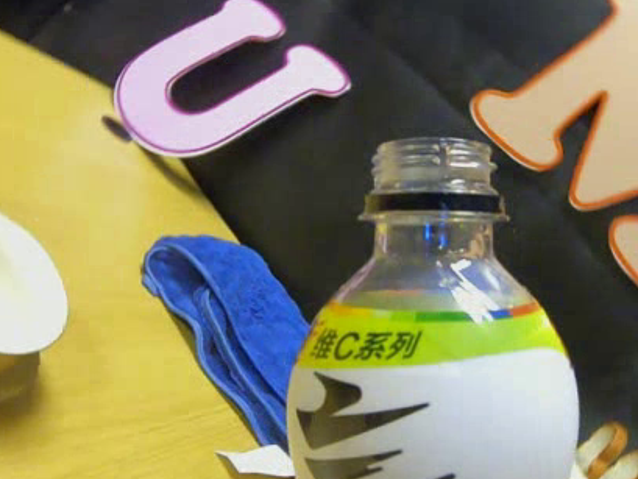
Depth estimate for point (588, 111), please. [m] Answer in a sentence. I'd say 0.517 m.
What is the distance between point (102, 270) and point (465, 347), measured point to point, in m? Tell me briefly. 0.405 m or so.
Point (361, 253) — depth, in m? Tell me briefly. Around 0.670 m.
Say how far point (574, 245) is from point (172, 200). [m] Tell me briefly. Close to 0.538 m.
